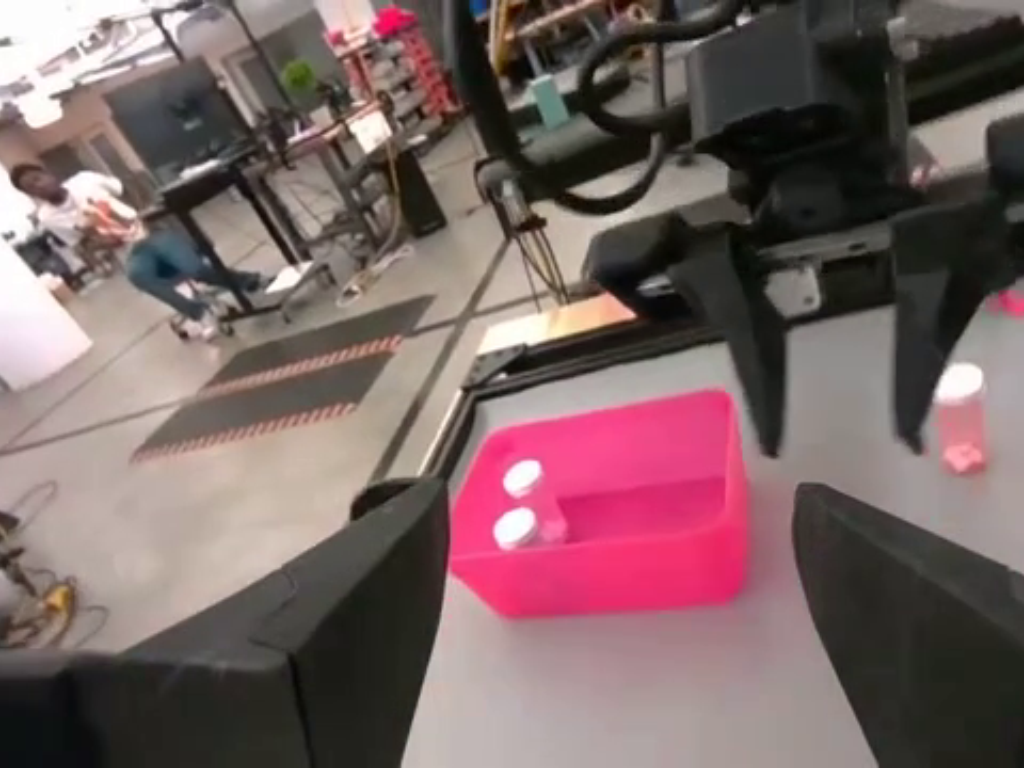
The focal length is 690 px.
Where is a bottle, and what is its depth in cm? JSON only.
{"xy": [523, 481], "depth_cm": 45.5}
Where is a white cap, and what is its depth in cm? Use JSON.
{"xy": [515, 530], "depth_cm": 41.8}
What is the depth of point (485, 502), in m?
0.475
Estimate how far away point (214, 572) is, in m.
2.218
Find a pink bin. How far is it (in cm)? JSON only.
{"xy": [643, 461], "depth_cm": 48.6}
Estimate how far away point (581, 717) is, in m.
0.369
